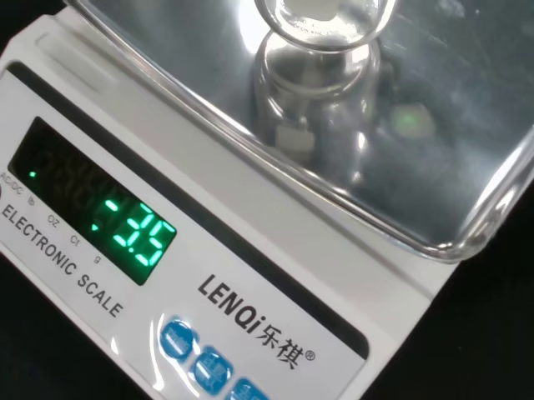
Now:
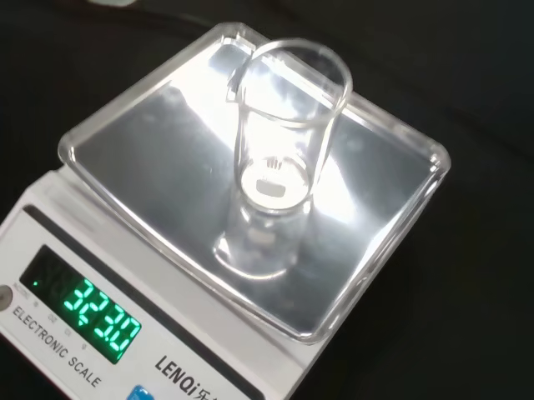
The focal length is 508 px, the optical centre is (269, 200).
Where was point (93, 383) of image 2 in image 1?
[112, 311]
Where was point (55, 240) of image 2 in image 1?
[52, 110]
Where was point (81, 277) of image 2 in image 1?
[90, 163]
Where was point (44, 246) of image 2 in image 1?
[38, 119]
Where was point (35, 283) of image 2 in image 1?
[32, 174]
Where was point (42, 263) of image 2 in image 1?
[40, 146]
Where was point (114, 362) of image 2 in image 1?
[140, 282]
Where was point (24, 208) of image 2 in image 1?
[9, 67]
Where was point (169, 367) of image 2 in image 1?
[219, 292]
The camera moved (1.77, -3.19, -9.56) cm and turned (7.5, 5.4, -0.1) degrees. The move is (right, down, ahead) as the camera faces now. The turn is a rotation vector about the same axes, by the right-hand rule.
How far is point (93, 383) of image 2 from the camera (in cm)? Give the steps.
In image 1: (112, 311)
Lens distortion: small
Without the rotation = (112, 311) rotated by (-7.5, -5.4, 0.1) degrees = (50, 388)
Shift in x = 50 - 93 = -43 px
Pixels from centre = 50 - 269 = -219 px
Depth = (focal length * move right - pixels from centre * move ahead) / shift = (508 * 1.77 - (-219) * (-9.56)) / (-43) = (899.16 - 2093.64) / (-43) = -1194.48 / (-43) = 27.8 cm
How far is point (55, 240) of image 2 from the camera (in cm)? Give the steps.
In image 1: (52, 110)
Lens distortion: small
Without the rotation = (52, 110) rotated by (-7.5, -5.4, 0.1) degrees = (-3, 174)
Shift in y = 174 - 240 = -66 px
Pixels from centre = 174 - 200 = -26 px
Depth = (focal length * move down - pixels from centre * move ahead) / shift = (508 * (-3.19) - (-26) * (-9.56)) / (-66) = (-1620.52 - 248.56) / (-66) = -1869.08 / (-66) = 28.3 cm
